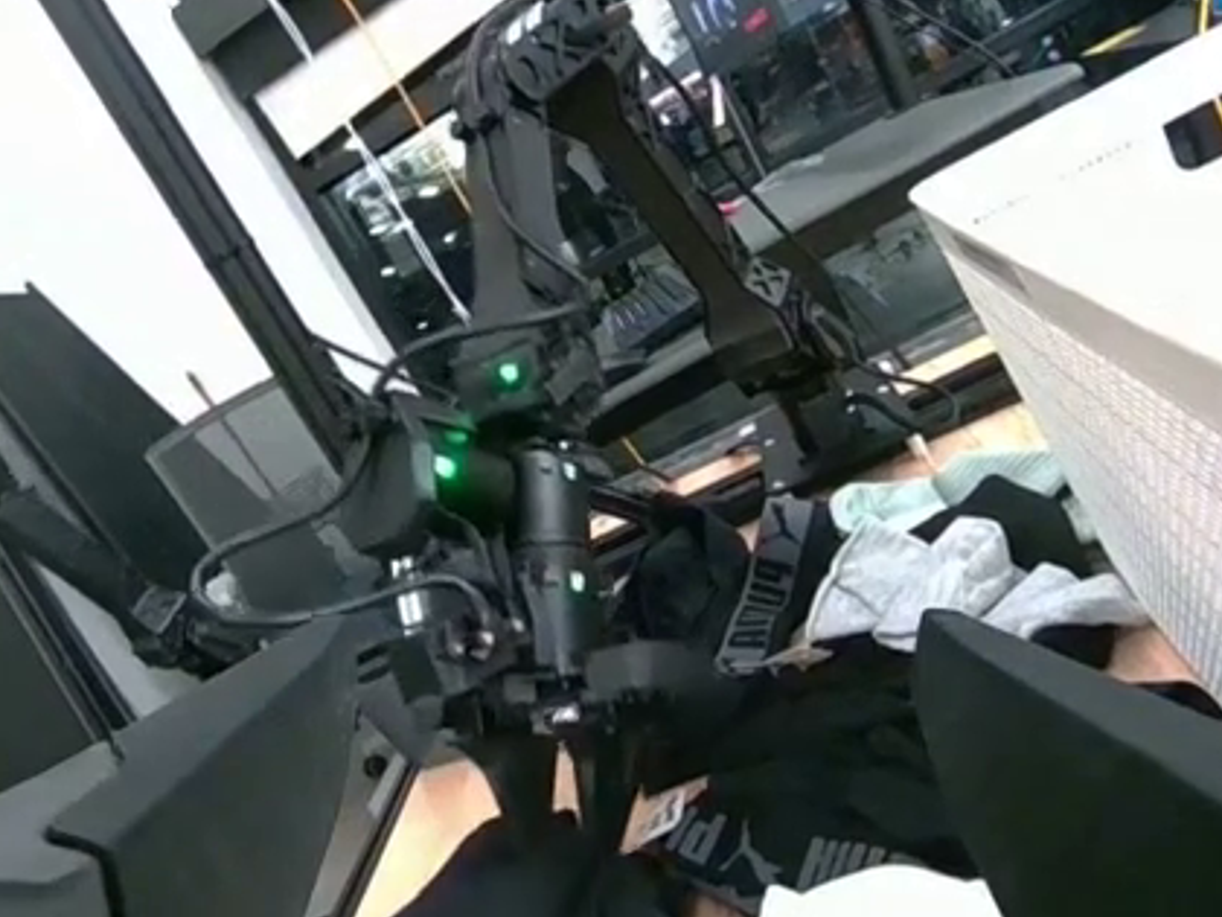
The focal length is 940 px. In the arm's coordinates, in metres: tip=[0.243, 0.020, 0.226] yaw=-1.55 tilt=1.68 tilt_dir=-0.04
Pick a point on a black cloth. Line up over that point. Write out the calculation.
Black cloth: at (522, 898)
Spot straight below the gripper: below the image
Error right in the image: about -0.140 m
Error up in the image: about 0.265 m
Image right, in the arm's axes = (cos(yaw), sin(yaw)) = (cos(-1.55), sin(-1.55)) = (0.021, -1.000)
Image up, in the arm's axes = (-sin(yaw), cos(yaw)) = (1.000, 0.021)
Move = error right * image right + error up * image up = -0.140 * (0.021, -1.000) + 0.265 * (1.000, 0.021) = (0.262, 0.146) m
Target = tip + move = (0.243, 0.020) + (0.262, 0.146) = (0.505, 0.166) m
Length of the move = sqrt(0.262^2 + 0.146^2) = 0.300 m
Lined up before the move (within 0.02 m)? 0.300 >= 0.02, so no
